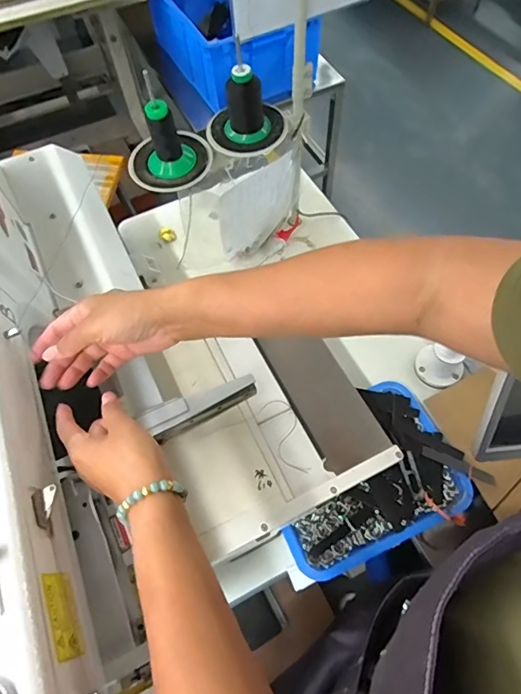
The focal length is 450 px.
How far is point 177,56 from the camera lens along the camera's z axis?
1.452 m

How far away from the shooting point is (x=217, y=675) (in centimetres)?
26.9

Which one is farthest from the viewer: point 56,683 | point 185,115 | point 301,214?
point 185,115

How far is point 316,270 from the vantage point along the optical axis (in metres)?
0.370

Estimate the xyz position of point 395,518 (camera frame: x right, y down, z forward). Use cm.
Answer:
(19.6, 24.8, 65.3)

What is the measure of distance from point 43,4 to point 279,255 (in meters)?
1.081

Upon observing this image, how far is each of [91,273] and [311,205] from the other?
55.8cm

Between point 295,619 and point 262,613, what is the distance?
0.087 m

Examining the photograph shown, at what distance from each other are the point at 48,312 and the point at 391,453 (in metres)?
0.495

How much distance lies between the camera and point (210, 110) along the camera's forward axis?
134.0 centimetres

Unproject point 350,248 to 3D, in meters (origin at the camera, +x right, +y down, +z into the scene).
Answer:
(0.073, -0.080, 0.365)

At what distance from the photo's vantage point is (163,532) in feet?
1.044

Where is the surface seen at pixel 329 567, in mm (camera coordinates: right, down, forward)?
(94, 305, 624)

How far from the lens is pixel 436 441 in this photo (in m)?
0.693

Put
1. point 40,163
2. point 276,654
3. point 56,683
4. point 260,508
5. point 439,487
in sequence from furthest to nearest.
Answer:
point 276,654, point 40,163, point 439,487, point 260,508, point 56,683

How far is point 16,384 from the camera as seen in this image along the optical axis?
43.1cm

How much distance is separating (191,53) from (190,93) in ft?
0.432

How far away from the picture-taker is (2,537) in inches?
12.67

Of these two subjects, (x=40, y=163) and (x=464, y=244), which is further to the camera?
(x=40, y=163)

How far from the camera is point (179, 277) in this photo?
35.38 inches

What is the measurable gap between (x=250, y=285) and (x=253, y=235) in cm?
54.6

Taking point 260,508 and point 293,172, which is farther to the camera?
point 293,172
